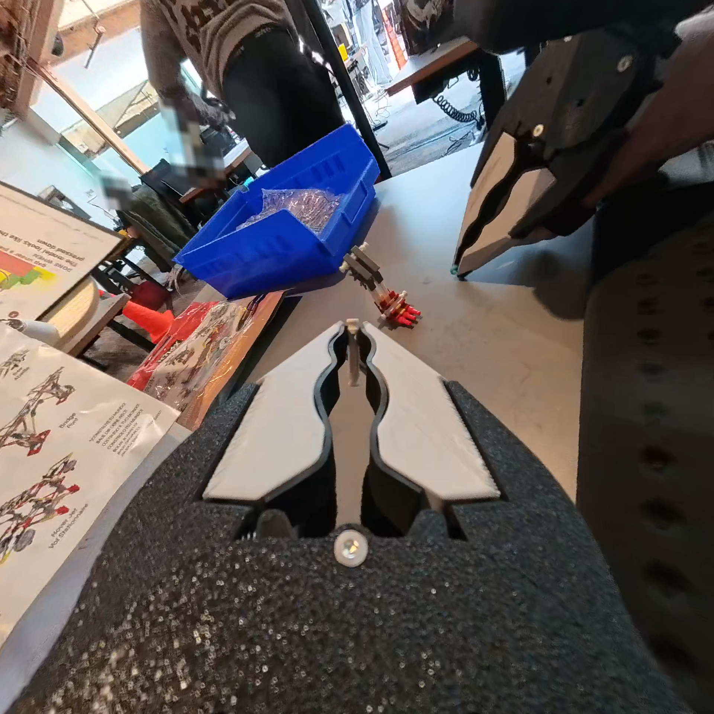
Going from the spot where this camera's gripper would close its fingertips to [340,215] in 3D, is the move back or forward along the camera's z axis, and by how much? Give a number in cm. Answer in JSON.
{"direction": "forward", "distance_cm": 23.3}

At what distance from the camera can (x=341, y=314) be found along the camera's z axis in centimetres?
33.8

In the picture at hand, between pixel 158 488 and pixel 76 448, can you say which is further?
pixel 76 448

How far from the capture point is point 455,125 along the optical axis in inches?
93.50

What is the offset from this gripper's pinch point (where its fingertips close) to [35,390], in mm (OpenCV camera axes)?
(-194, 36, 29)

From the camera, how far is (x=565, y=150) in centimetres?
17.7

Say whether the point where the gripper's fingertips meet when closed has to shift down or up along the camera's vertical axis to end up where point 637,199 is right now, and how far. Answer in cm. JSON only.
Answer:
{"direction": "up", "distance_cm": 9.3}

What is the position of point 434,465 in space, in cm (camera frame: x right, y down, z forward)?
(1.8, 2.5, 6.9)

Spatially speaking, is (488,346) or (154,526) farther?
(488,346)

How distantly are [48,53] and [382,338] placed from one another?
7613 millimetres

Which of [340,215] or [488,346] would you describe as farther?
[340,215]

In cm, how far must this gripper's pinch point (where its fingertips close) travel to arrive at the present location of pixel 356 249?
12.7

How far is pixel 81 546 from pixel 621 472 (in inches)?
12.31

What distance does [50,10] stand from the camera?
386.2 cm

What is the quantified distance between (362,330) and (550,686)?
105mm

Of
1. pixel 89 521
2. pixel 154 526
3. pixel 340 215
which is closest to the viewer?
pixel 154 526

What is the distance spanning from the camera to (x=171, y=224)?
324.0 cm

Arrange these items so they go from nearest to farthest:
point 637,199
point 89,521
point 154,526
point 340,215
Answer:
point 154,526 < point 89,521 < point 637,199 < point 340,215

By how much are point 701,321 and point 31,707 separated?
0.795ft

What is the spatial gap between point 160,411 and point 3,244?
0.786 feet

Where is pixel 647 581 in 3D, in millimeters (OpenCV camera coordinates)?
(102, 79, 105)

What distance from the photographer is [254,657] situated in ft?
0.13

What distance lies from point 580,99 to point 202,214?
129.57 inches

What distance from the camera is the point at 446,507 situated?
0.204 ft

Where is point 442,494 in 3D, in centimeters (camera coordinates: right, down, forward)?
(1.8, 2.9, 6.3)

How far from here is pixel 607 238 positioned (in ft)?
0.65

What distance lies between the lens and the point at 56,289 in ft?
0.83
